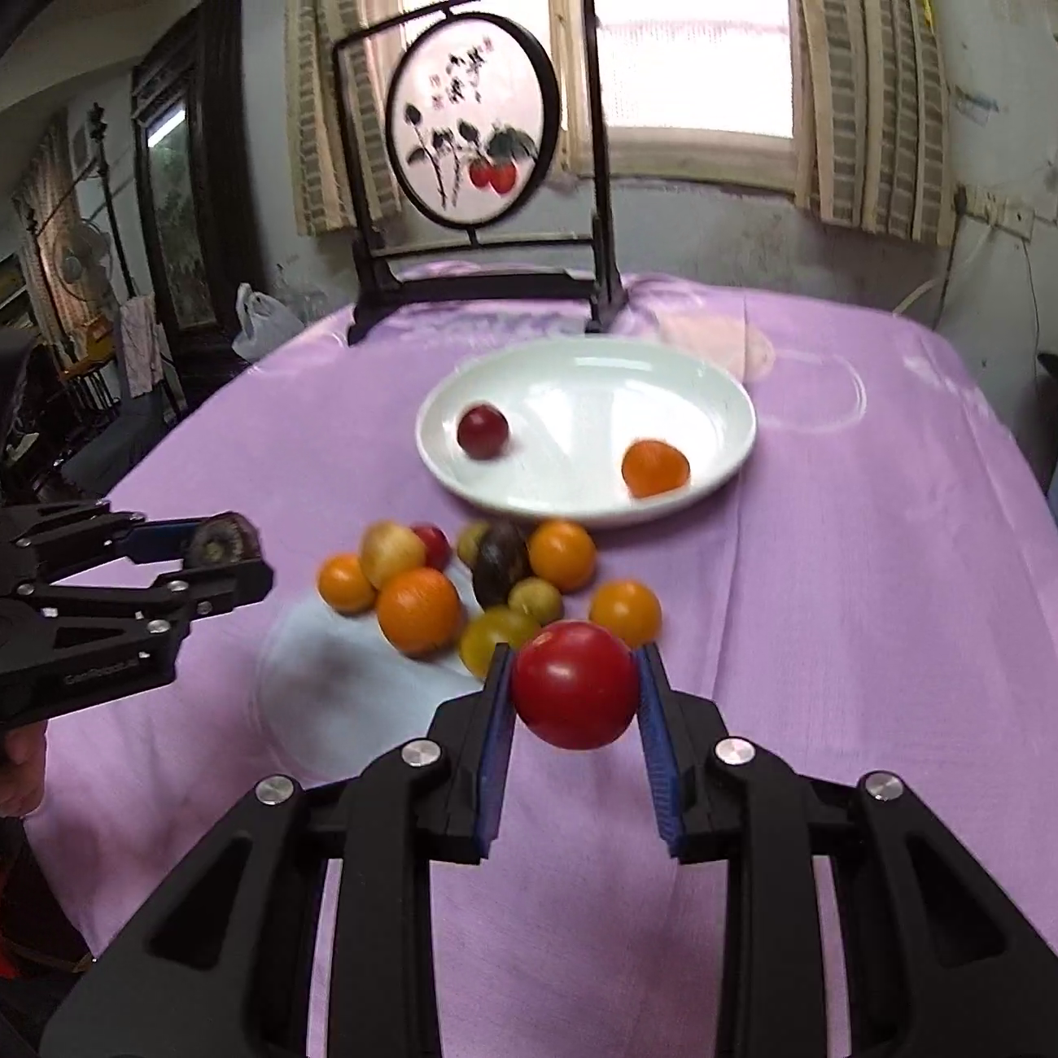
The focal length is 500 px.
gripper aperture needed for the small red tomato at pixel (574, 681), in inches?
1in
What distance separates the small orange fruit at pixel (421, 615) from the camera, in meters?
0.23m
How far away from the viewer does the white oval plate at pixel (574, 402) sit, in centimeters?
42cm
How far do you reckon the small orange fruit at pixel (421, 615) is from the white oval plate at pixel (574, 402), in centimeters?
25cm
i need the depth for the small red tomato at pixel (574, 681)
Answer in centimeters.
10cm
